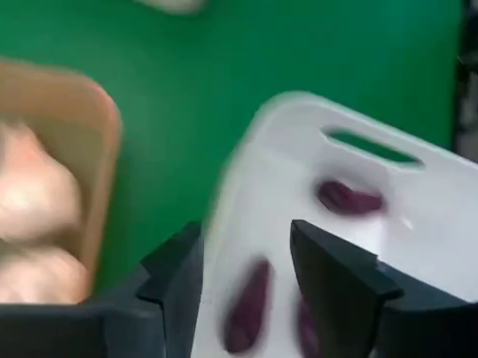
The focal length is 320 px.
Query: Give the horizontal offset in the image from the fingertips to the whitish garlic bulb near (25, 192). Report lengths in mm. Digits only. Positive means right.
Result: -101
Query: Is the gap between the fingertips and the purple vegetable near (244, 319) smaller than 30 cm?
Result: Yes.
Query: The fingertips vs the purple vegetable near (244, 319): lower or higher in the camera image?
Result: Higher.
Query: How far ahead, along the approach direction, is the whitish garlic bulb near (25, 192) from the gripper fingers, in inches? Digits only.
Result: 1.8
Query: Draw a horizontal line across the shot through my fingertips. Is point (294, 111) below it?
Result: No.
